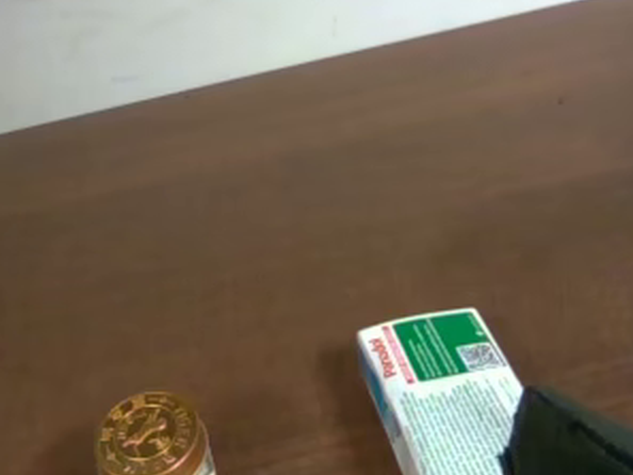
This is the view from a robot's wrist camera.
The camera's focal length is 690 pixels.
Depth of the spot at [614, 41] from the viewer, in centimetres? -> 58.0 centimetres
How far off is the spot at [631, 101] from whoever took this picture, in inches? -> 19.6 inches
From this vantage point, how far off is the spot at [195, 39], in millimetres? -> 595 millimetres
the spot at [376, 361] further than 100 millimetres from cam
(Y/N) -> Y
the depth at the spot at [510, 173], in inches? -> 17.6 inches
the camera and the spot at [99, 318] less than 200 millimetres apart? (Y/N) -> N
